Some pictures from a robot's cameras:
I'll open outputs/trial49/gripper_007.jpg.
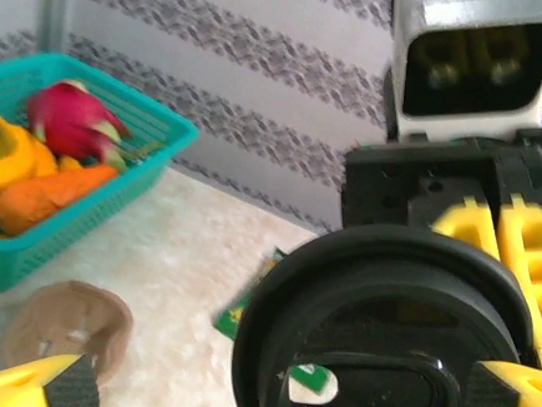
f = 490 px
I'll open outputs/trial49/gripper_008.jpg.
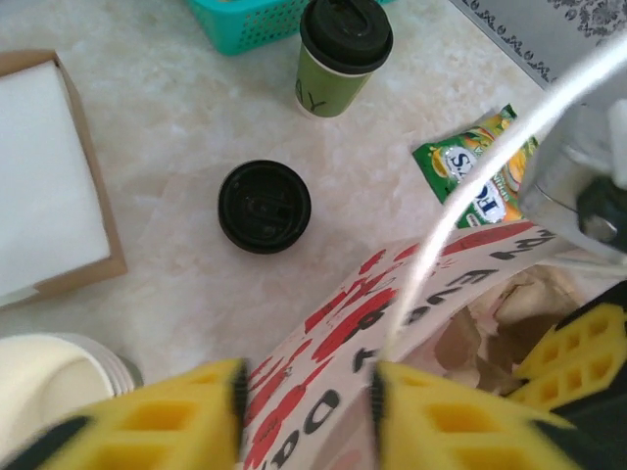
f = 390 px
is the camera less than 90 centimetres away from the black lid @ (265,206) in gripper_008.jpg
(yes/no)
Yes.
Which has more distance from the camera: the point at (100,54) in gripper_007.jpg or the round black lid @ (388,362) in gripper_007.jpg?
That would be the point at (100,54) in gripper_007.jpg.
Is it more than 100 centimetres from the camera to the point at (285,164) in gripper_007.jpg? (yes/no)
No.
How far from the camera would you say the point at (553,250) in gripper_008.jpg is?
Somewhere near 12.3 centimetres.
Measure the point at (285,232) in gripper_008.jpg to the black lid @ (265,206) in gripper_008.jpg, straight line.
Roughly 3.4 centimetres in a straight line.
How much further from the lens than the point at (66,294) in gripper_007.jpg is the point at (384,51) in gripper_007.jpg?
21.1 centimetres behind.
